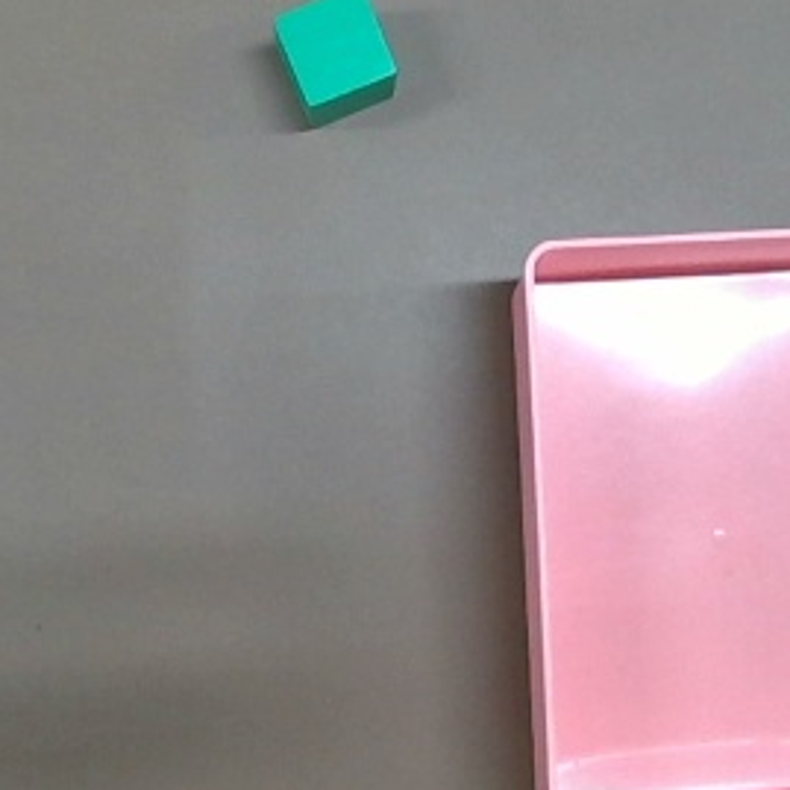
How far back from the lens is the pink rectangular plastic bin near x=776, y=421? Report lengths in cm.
It's 63.8 cm away.
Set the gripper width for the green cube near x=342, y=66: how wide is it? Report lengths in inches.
Looks like 2.0 in.
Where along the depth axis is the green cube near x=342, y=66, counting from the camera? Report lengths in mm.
Somewhere near 573 mm.
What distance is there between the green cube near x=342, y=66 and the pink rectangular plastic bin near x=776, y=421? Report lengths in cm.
Close to 30.7 cm.
